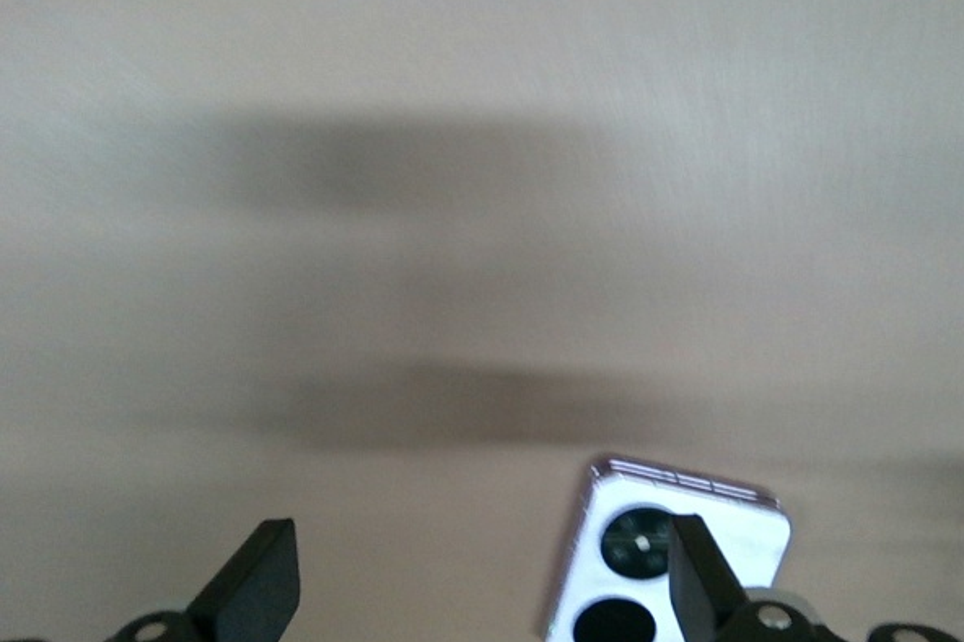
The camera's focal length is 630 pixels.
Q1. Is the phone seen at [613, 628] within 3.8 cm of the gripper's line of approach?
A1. No

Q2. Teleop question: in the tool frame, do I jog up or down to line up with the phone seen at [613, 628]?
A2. Down

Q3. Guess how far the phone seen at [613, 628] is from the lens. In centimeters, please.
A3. 24.9 cm

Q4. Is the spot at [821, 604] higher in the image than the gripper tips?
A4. No

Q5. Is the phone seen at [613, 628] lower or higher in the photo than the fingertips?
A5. Lower

